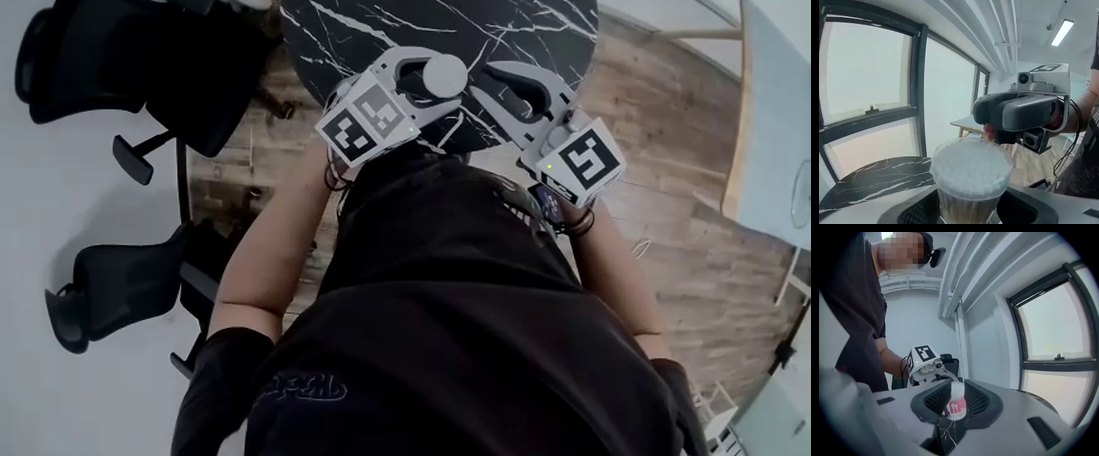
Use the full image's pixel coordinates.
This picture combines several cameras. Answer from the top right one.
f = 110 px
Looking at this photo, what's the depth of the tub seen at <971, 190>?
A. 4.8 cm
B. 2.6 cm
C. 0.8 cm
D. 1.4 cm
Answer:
A
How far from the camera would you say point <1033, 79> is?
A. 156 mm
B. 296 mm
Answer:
A
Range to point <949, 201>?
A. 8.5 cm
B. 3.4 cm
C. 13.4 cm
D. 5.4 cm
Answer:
D
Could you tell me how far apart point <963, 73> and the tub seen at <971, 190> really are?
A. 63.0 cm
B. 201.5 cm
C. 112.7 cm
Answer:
B
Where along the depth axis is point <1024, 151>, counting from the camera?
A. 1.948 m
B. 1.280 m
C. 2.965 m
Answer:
A
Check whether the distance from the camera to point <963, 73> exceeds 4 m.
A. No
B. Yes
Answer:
A
